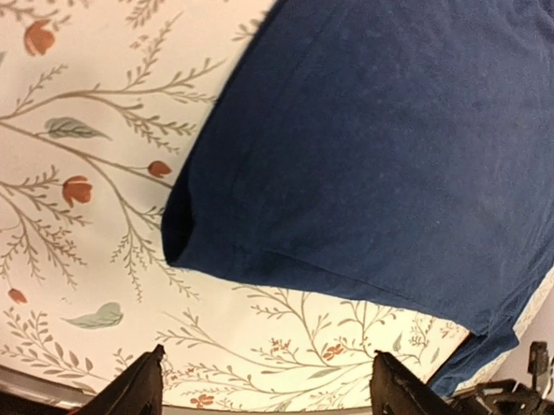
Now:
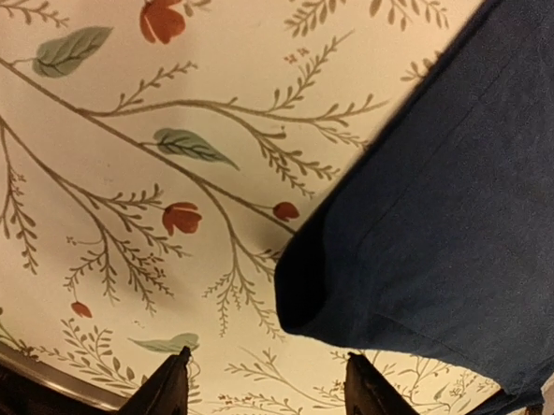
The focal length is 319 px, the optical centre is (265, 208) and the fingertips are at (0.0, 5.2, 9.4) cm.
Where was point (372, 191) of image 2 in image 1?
[228, 136]
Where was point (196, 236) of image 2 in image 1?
[91, 204]
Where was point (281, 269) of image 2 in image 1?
[166, 220]
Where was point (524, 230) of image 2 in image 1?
[416, 156]
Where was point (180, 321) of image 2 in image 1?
[99, 291]
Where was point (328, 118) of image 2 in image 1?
[175, 84]
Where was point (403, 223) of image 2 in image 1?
[271, 162]
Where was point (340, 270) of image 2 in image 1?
[213, 211]
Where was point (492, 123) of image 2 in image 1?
[337, 59]
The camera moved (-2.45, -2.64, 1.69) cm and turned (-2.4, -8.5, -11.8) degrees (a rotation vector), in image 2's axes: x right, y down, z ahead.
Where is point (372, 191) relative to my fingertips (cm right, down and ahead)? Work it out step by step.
Same point in image 1: (228, 136)
Lens distortion: small
Corrected for the turn = (228, 136) rotated by (2.4, 8.5, 11.8) degrees = (292, 121)
Parallax in x = 292 − 372 = -80 px
Pixels from centre = 292 − 265 = 27 px
Depth = (focal length × move right − pixels from centre × move ahead) ÷ parallax = (319 × (-2.45) − 27 × 1.69) ÷ (-80) = (-781.55 − 45.63) ÷ (-80) = -827.18 ÷ (-80) = 10.3 cm
Right of the camera ≈ 3.6 cm
Down from the camera ≈ -0.6 cm
Offset = (right, down, depth) − fingertips = (3.6, -0.6, 10.3) − (0.0, 5.2, 9.4) = (3.6, -5.8, 0.9) cm
Is that point where the fingertips would close? no
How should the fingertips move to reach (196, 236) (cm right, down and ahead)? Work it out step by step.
Same point in image 1: (91, 204)
Lens distortion: large, but it has little effect on this depth
Corrected for the turn = (91, 204) rotated by (2.4, 8.5, 11.8) degrees = (153, 163)
Parallax in y = 163 − 236 = -73 px
Pixels from centre = 163 − 208 = -45 px
Depth = (focal length × move down − pixels from centre × move ahead) ÷ parallax = (319 × (-2.64) − (-45) × 1.69) ÷ (-73) = (-842.16 − (-76.05)) ÷ (-73) = -766.11 ÷ (-73) = 10.5 cm
Right of the camera = (x − centre x) × depth ÷ focal length = (196 − 265) × 10.5 ÷ 319 = -2.3 cm
Down from the camera = (y − centre y) × depth ÷ focal length = (236 − 208) × 10.5 ÷ 319 = 0.9 cm
Offset = (right, down, depth) − fingertips = (-2.3, 0.9, 10.5) − (0.0, 5.2, 9.4) = (-2.3, -4.3, 1.1) cm
Is that point where the fingertips would close? no
